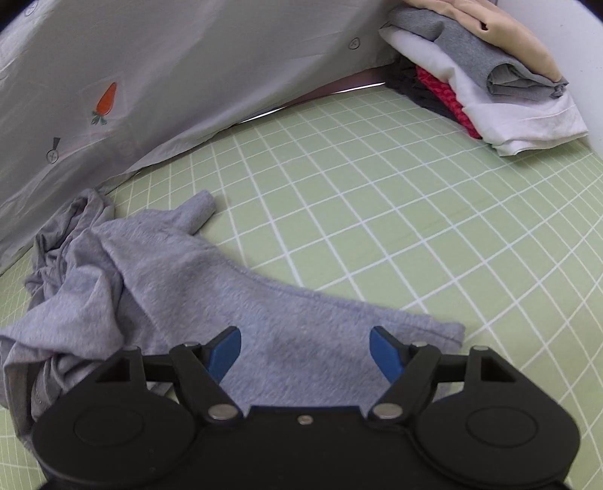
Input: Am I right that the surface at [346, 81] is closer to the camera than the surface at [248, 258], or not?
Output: no
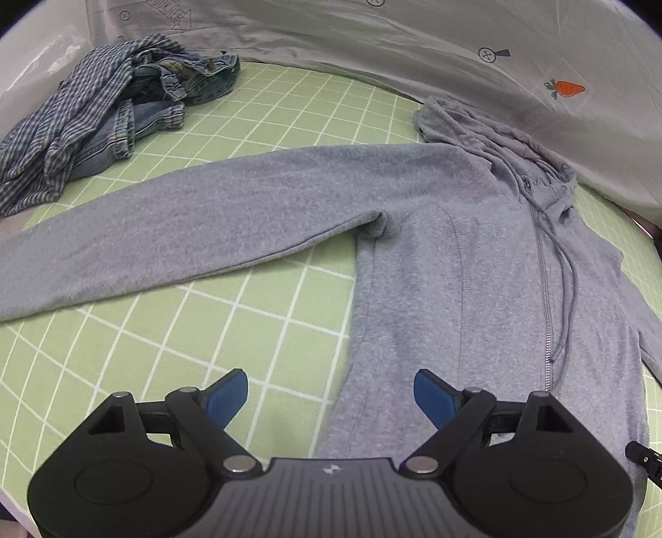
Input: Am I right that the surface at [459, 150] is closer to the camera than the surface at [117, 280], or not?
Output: no
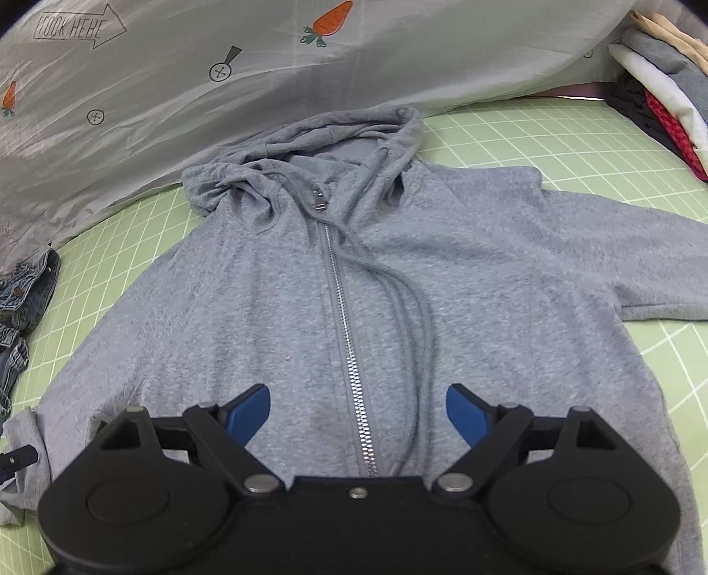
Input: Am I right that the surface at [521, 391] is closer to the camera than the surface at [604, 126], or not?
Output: yes
